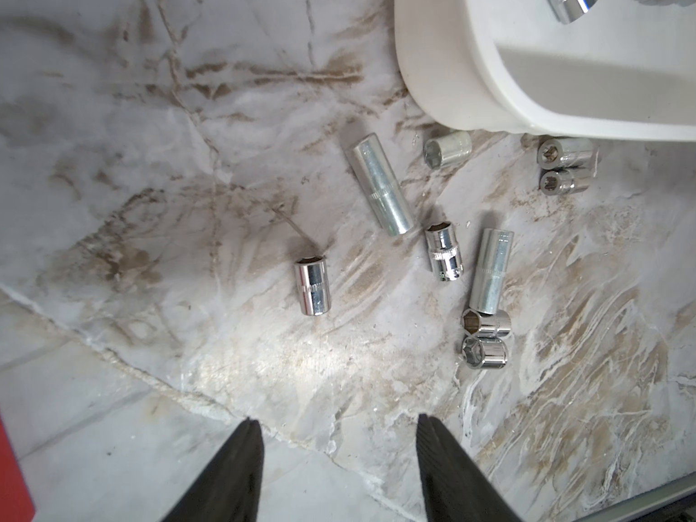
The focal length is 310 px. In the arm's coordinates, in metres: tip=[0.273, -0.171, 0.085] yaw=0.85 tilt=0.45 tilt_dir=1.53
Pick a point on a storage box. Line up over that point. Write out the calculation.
Storage box: at (442, 71)
Spot straight below the gripper: (293, 336)
Error right in the image ≈ 0.051 m
Error up in the image ≈ 0.111 m
Image right, in the arm's axes = (cos(yaw), sin(yaw)) = (cos(0.85), sin(0.85)) = (0.660, 0.751)
Image up, in the arm's axes = (-sin(yaw), cos(yaw)) = (-0.751, 0.660)
Move = error right · image right + error up · image up = 0.051 · (0.660, 0.751) + 0.111 · (-0.751, 0.660) = (-0.050, 0.112) m
Target = tip + move = (0.273, -0.171) + (-0.050, 0.112) = (0.223, -0.059) m
Length of the move = √((-0.050)² + 0.112²) = 0.123 m
Lined up before moving (within 0.02 m)? 0.123 ≥ 0.02, so no
